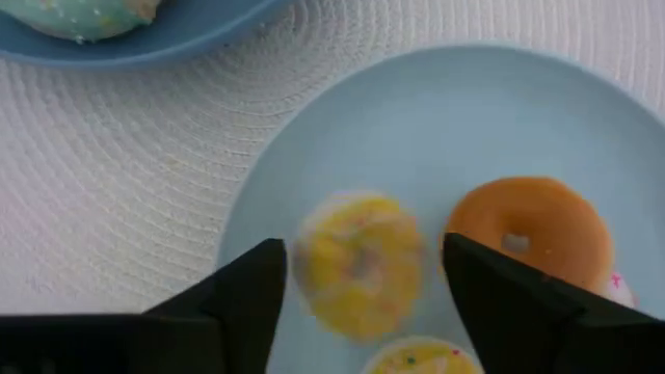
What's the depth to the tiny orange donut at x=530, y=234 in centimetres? From the lens, the tiny orange donut at x=530, y=234 is about 11.1 centimetres away.
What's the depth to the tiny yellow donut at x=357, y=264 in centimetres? From the lens, the tiny yellow donut at x=357, y=264 is about 11.6 centimetres away.
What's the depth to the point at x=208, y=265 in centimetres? From the lens, the point at x=208, y=265 is about 12.9 centimetres away.
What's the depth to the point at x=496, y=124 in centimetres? From the lens, the point at x=496, y=124 is about 13.3 centimetres away.
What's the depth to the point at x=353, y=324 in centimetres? From the lens, the point at x=353, y=324 is about 11.6 centimetres away.
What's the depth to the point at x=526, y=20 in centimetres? From the lens, the point at x=526, y=20 is about 13.8 centimetres away.
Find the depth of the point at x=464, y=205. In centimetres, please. The distance from the camera to the point at x=464, y=205 is 11.8 centimetres.
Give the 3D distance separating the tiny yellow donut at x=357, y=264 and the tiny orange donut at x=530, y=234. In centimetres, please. Taking depth into account, the tiny yellow donut at x=357, y=264 and the tiny orange donut at x=530, y=234 are 5.8 centimetres apart.
